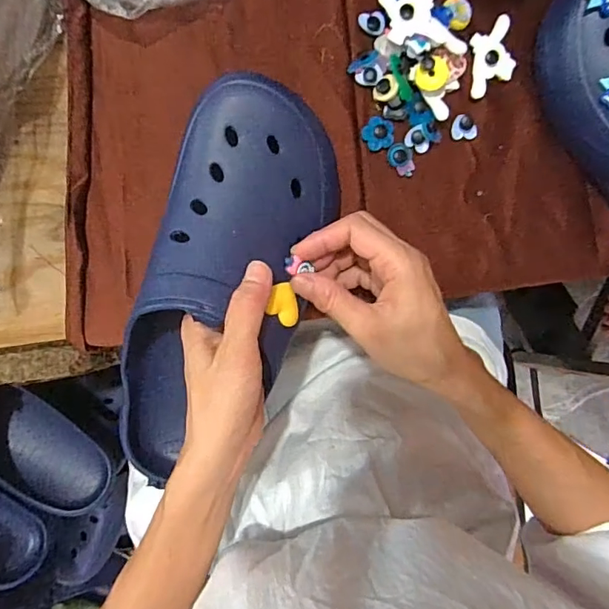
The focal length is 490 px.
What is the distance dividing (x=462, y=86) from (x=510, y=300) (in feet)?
2.771

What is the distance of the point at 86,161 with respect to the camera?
363mm

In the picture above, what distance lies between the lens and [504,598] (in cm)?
25.7

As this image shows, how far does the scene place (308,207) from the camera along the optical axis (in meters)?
0.327

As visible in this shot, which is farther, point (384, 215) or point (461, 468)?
point (461, 468)

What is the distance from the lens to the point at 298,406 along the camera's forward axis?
17.89 inches

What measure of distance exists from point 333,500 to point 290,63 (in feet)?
1.126

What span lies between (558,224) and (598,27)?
5.65 inches

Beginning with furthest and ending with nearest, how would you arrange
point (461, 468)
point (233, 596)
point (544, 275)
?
point (461, 468), point (544, 275), point (233, 596)

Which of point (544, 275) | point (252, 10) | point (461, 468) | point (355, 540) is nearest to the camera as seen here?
point (355, 540)

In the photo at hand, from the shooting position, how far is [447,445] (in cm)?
47.1

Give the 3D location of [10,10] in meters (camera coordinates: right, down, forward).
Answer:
(-0.189, -0.189, 0.314)

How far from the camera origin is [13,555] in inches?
21.20

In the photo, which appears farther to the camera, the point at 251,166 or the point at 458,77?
the point at 458,77

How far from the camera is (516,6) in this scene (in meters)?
0.391

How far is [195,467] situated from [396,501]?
18.7cm

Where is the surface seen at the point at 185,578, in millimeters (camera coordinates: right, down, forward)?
(-74, 170, 304)

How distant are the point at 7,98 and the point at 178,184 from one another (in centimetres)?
14.4

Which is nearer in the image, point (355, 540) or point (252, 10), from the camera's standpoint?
point (355, 540)

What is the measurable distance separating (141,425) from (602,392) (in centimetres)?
113.3

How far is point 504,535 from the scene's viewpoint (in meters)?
0.430

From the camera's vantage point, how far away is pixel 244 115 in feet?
1.007

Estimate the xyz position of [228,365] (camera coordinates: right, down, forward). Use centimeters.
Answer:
(-4.2, 3.4, 27.1)
